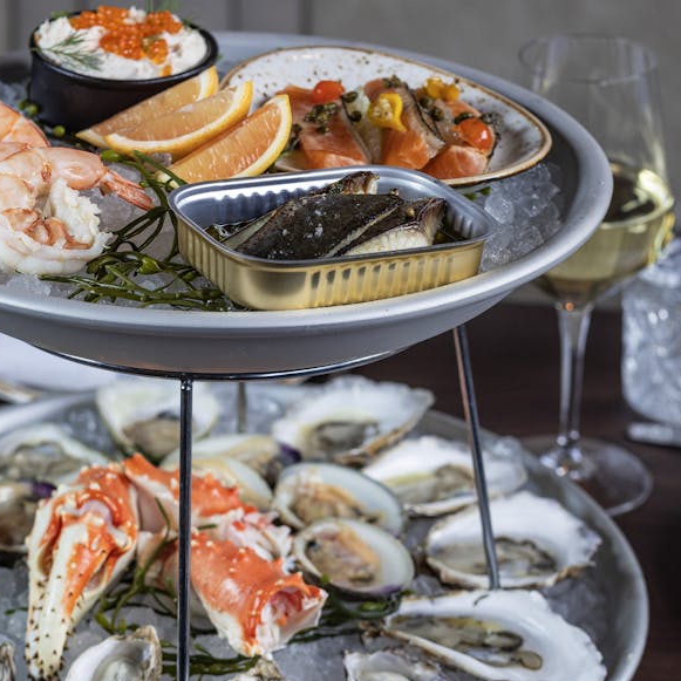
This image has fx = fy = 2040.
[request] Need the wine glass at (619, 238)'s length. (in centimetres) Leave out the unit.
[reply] 21.4
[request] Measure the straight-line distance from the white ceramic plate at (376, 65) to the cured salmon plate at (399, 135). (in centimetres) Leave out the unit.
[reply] 8.2
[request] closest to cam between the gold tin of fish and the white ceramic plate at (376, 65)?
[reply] gold tin of fish
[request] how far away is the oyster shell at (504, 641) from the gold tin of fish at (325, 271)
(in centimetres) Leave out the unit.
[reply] 22.0
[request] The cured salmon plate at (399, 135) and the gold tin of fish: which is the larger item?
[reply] cured salmon plate
